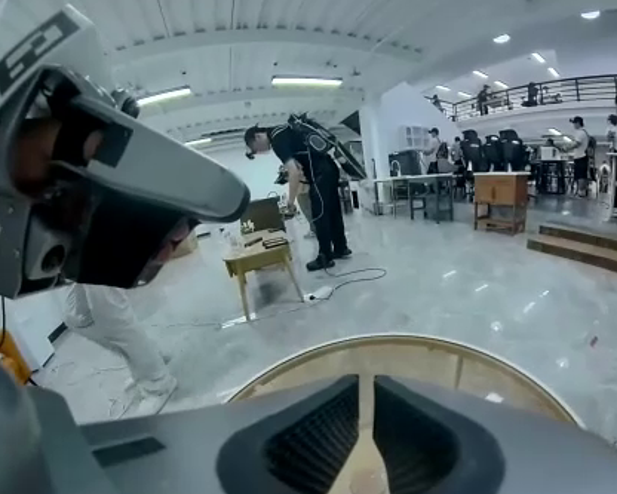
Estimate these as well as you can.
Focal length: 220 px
Prompt: The point at 485,315 is it farther from camera than the point at 221,287?
Response: No.

Prompt: Of the two, the point at 408,242 and the point at 307,285, which is closest to the camera? Tell me briefly.
Response: The point at 307,285 is nearer the lens.

Prompt: Of the point at 472,301 and the point at 319,79, which has the smaller depth? Tell me briefly.
Response: That would be the point at 472,301.

Prompt: Could you estimate how far the point at 291,71 is from the camera? Tell me briefly.
Response: 3.38 m or so.

Prompt: Please compute the straight-line distance between the point at 485,315 and the point at 221,287. Tell me briefly.
Response: They're about 2.30 m apart.

Prompt: I want to know how far the point at 472,301 is from the point at 408,242. Tell me briefly.
Response: Around 1.43 m.

